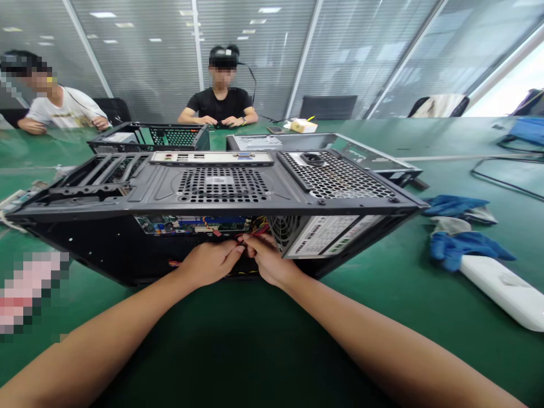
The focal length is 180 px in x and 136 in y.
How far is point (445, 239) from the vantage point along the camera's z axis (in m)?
0.521

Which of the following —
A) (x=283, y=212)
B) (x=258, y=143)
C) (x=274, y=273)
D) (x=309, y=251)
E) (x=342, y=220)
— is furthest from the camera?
(x=258, y=143)

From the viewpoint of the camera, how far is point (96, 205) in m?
0.113

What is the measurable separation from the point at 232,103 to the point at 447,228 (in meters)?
1.481

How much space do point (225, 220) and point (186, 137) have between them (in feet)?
1.948

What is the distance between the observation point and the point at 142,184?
14.9cm

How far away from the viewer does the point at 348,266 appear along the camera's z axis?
1.417ft

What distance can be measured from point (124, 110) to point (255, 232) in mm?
2068

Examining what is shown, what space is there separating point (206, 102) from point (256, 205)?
1.579 m

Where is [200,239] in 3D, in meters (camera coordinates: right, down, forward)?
(-0.169, 0.113, 0.394)

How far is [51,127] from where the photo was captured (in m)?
1.064

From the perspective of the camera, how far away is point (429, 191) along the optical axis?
0.779 m

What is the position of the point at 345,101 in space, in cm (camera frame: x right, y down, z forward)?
(55.1, -110.2, 172.1)

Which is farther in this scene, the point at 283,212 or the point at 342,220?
the point at 342,220

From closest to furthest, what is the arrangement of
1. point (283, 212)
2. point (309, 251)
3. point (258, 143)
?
point (283, 212) < point (309, 251) < point (258, 143)

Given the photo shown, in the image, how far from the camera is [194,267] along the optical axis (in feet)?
0.852

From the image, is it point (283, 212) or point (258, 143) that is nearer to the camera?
point (283, 212)

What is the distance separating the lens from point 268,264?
0.978ft

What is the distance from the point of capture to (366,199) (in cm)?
19.2

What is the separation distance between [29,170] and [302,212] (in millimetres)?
1047

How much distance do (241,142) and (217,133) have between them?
0.734 metres

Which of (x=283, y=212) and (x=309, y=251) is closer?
(x=283, y=212)

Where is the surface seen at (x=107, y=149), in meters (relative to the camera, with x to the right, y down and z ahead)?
(-0.527, -0.240, 0.459)
